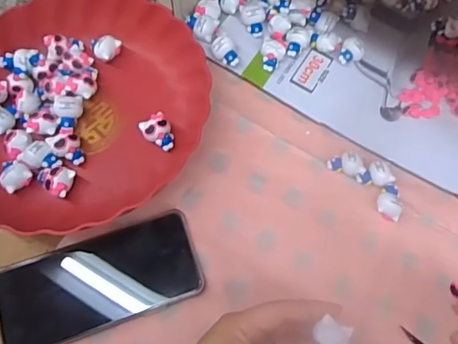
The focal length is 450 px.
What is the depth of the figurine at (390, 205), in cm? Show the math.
Edges: (391, 183), (391, 221)
True span ~ 3.6 cm
Span in the image = 221 - 183 = 38 px
Depth = focal length * true span / span in the image = 450 * 3.6 / 38 = 42.6 cm
